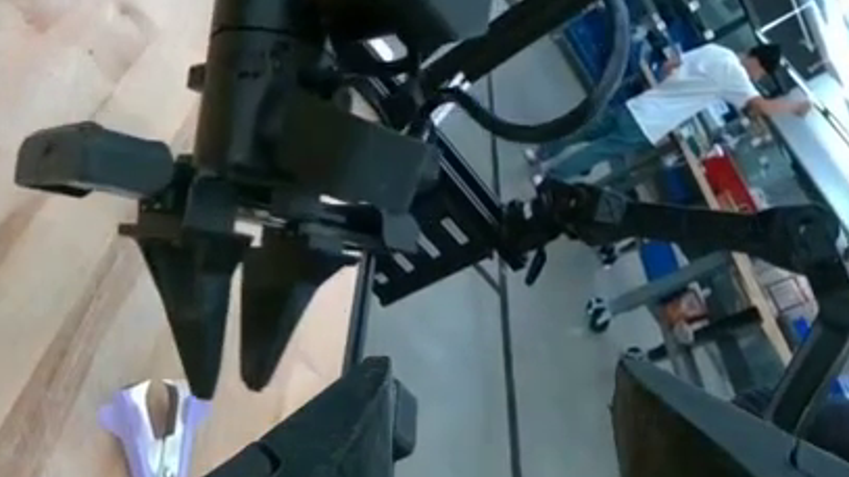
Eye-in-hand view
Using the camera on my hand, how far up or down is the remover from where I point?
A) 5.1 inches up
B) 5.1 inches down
B

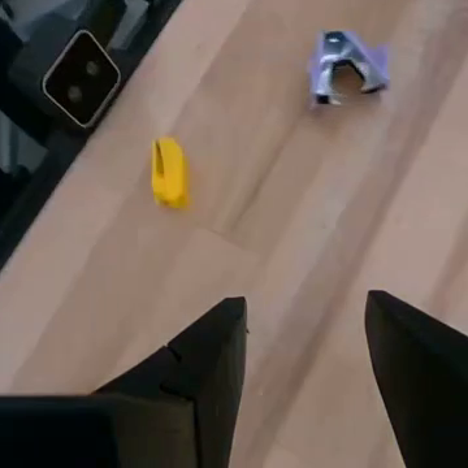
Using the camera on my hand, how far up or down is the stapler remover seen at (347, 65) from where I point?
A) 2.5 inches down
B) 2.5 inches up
B

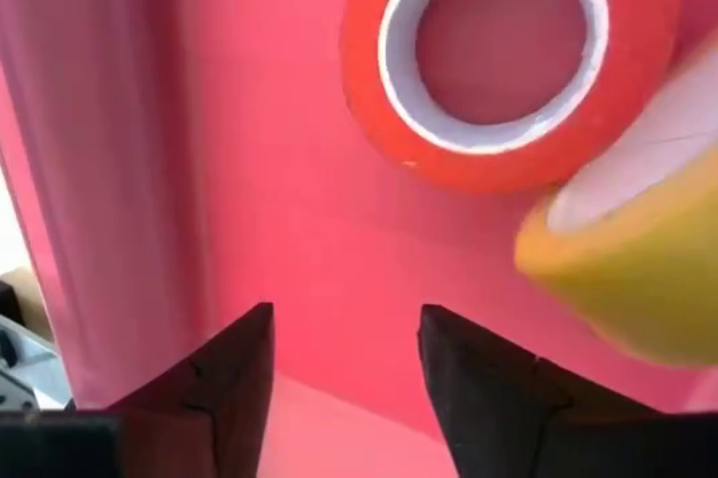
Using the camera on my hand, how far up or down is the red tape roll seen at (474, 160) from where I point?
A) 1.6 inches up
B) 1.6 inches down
A

